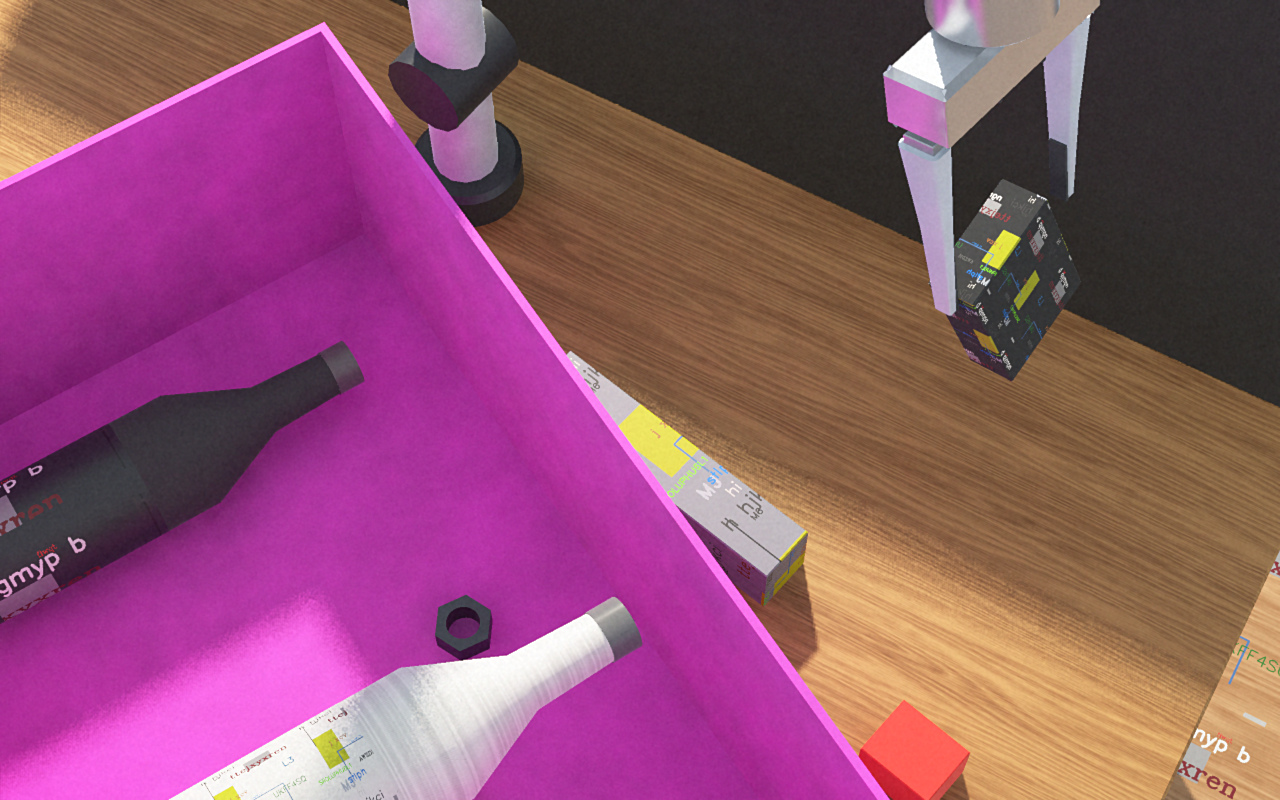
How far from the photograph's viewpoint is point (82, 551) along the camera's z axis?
4.151 feet

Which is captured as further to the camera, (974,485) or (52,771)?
(974,485)

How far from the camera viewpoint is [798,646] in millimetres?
1294

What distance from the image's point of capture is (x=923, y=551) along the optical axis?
52.13 inches

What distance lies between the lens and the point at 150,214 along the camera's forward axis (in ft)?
4.224

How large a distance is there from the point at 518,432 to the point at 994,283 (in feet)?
1.193

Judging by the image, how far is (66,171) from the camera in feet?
3.980

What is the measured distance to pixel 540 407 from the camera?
1.234 m

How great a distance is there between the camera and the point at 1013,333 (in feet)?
3.671

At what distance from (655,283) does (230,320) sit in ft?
0.929

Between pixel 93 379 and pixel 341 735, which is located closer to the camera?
pixel 341 735

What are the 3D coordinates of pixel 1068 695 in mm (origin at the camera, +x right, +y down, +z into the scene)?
(258, 178, 1278)

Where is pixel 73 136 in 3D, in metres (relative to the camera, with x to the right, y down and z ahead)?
(-0.395, -0.184, 1.480)

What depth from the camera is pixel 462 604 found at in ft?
4.222

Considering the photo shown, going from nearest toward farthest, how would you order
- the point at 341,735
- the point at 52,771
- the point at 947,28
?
the point at 947,28 → the point at 341,735 → the point at 52,771

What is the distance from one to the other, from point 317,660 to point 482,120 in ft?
1.183

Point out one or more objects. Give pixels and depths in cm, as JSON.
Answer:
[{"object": "block", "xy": [913, 756], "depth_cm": 122.3}, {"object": "bottle", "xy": [426, 723], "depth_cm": 103.9}]

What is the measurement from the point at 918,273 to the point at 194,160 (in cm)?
48.2
